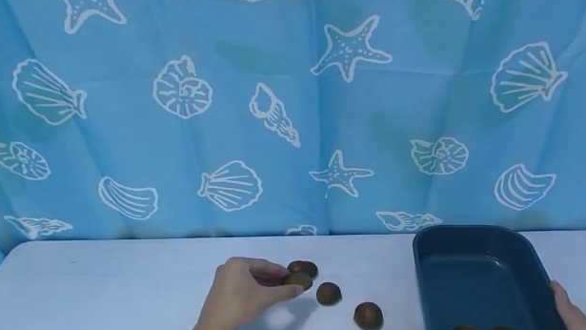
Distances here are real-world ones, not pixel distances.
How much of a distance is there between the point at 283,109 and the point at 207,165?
152 millimetres

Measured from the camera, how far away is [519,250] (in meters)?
0.66

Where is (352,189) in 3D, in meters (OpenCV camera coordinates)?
(0.090, 0.042, 0.712)

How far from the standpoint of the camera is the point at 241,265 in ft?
1.82

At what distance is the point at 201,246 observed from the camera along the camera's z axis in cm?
75.7

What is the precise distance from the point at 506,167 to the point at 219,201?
433mm

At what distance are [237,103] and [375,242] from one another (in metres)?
0.33

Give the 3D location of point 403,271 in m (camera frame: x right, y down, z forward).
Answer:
(0.165, 0.175, 0.685)

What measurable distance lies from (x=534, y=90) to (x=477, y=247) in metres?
0.25

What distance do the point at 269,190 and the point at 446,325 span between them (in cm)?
32.9

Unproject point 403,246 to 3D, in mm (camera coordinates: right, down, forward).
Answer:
(177, 144, 738)

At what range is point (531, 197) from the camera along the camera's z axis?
0.70 meters

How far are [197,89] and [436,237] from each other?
39.8 centimetres

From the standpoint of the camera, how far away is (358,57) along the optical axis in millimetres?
592

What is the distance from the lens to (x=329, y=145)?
26.15 inches

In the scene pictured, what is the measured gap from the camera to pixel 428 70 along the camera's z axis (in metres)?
0.59

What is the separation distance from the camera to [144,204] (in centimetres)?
73.0

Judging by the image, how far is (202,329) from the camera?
0.50m
